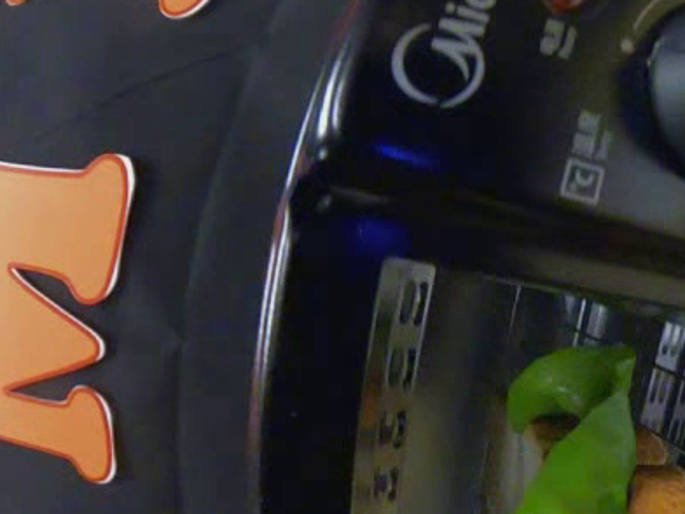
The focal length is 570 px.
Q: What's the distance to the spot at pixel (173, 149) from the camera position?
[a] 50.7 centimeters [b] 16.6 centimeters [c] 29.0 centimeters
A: a
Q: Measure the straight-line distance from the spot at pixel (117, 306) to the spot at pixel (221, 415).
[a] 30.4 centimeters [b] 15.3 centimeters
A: b
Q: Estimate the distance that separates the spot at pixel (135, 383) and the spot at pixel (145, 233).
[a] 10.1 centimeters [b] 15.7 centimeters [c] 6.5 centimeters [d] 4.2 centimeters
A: b
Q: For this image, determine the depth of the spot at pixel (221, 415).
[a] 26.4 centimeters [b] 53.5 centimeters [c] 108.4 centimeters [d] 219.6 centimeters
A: b
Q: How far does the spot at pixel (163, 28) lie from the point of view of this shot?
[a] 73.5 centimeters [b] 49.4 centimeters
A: b
